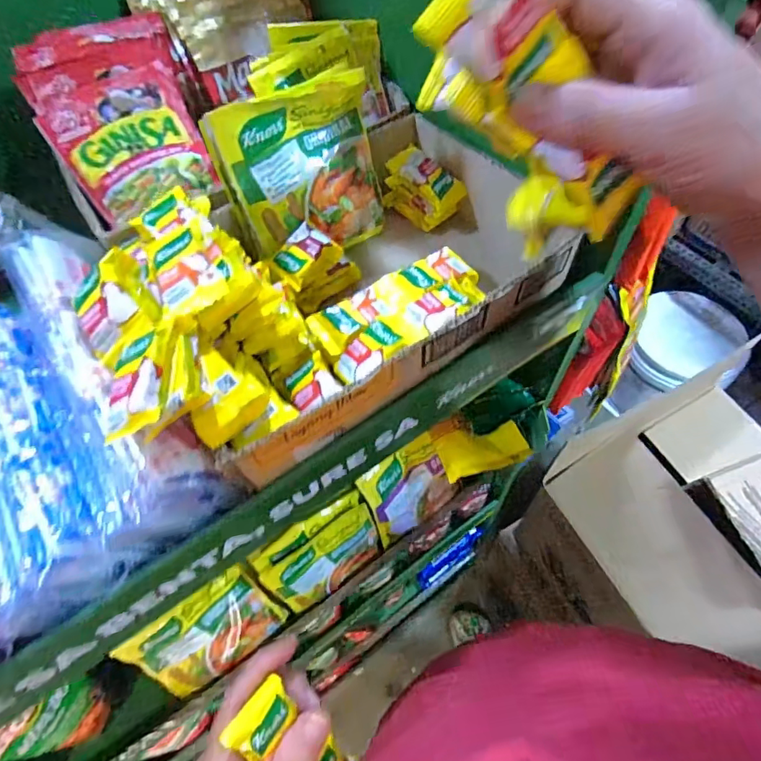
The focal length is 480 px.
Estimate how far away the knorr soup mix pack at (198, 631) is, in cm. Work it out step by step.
Opposite edges: (110, 656), (288, 613)
Actual span ≈ 17.0 cm
Span in the image = sqrt((288 - 110)^2 + (656 - 613)^2) = 183 px
Distance = focal length * actual span / span in the image = 480 * 17.0 / 183 = 44.6 cm
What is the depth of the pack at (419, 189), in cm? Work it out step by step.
Opposite edges: (385, 163), (454, 215)
Actual span ≈ 7.2 cm
Span in the image = sqrt((454 - 385)^2 + (215 - 163)^2) = 86 px
Distance = focal length * actual span / span in the image = 480 * 7.2 / 86 = 40.2 cm
